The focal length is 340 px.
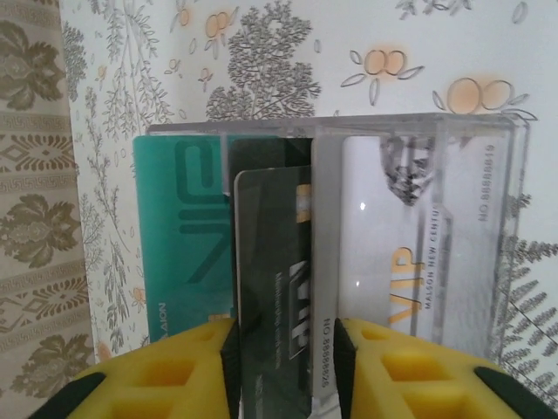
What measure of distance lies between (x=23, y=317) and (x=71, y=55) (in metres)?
0.24

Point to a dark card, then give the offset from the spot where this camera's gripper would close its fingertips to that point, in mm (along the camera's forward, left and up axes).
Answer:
(270,262), offset (-2, 5, 20)

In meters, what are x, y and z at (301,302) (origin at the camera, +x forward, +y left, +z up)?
(0.102, -0.006, -0.028)

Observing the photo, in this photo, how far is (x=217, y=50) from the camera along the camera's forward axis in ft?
0.60

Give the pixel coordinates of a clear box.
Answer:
[349, 125]

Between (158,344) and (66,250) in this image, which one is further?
(66,250)

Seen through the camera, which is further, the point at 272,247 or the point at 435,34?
the point at 435,34

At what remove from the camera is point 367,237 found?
104 mm

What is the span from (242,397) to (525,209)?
0.11 m

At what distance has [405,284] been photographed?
0.357 ft

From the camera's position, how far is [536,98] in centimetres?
10.9

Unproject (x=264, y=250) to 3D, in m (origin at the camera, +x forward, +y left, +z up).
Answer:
(0.090, 0.005, -0.011)

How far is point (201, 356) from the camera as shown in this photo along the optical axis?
0.07 metres

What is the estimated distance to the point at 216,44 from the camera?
18.3 cm

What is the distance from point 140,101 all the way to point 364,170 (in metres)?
0.19

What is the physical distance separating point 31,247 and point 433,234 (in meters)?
0.34

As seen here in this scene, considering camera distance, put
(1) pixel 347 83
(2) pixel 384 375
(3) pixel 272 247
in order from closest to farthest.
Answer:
1. (2) pixel 384 375
2. (3) pixel 272 247
3. (1) pixel 347 83

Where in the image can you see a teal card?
(179, 244)

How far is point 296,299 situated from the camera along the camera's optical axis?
10.1 cm

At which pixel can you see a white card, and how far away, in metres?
(393,254), 0.106 metres

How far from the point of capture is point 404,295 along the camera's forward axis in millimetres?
110
